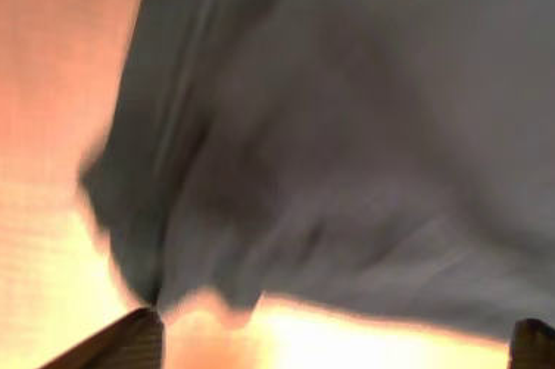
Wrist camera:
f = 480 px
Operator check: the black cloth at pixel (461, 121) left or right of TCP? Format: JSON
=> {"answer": "right"}
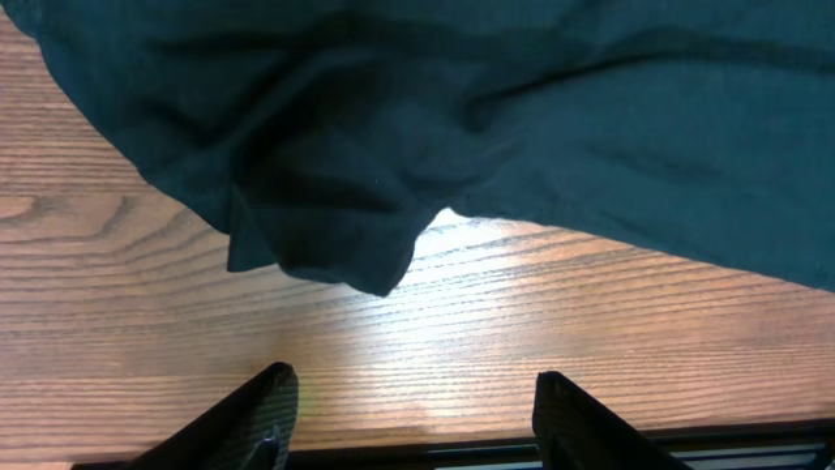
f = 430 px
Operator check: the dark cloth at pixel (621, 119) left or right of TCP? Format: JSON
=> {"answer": "right"}
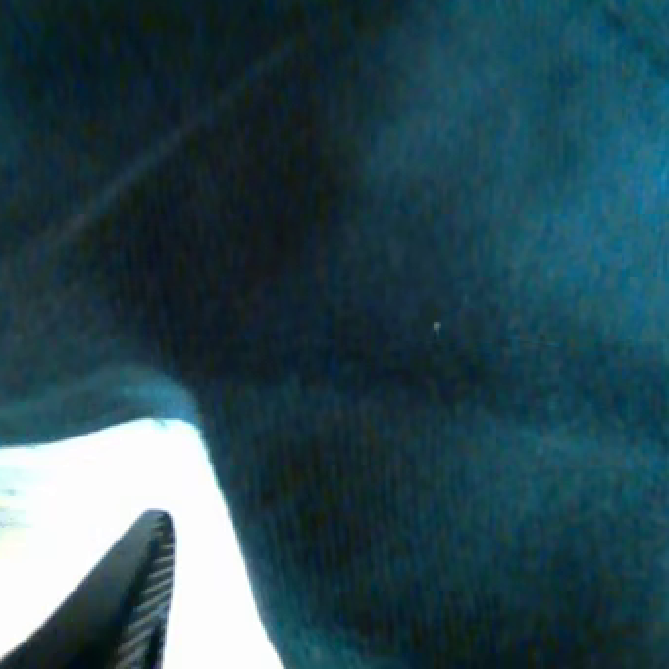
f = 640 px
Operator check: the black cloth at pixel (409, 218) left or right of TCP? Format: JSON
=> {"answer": "right"}
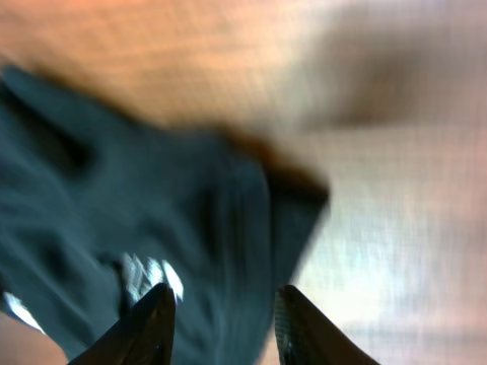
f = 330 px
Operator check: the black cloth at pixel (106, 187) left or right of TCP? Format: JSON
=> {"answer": "left"}
